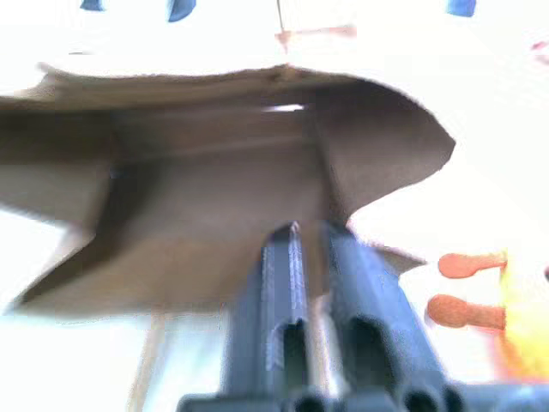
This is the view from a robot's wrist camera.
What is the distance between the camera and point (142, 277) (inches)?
6.1 in

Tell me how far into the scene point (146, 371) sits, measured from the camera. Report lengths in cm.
14.0 cm

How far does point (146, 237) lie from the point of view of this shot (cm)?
16.3 cm

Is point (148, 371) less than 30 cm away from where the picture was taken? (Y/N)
Y

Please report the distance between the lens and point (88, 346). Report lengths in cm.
14.6 cm

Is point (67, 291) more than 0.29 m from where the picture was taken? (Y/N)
N

